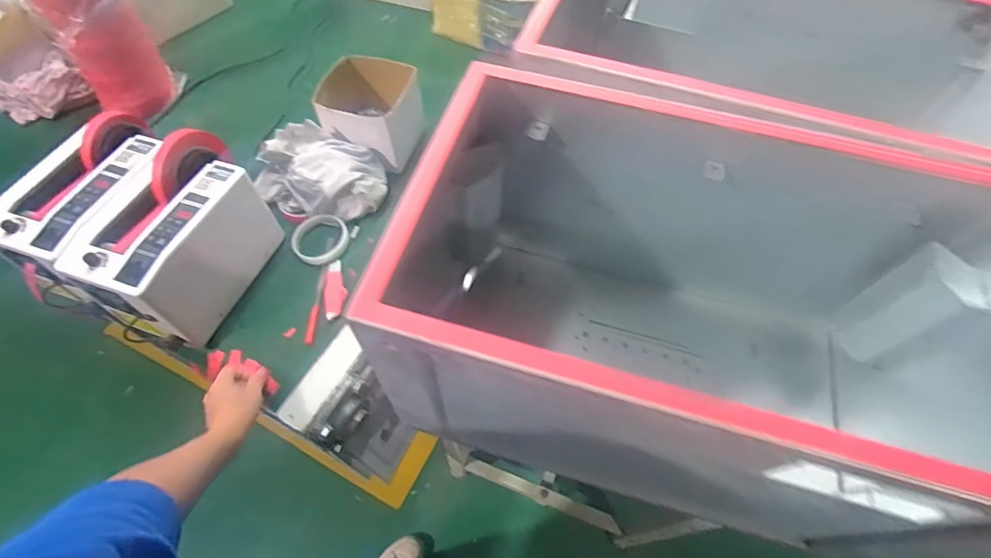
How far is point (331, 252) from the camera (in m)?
0.741
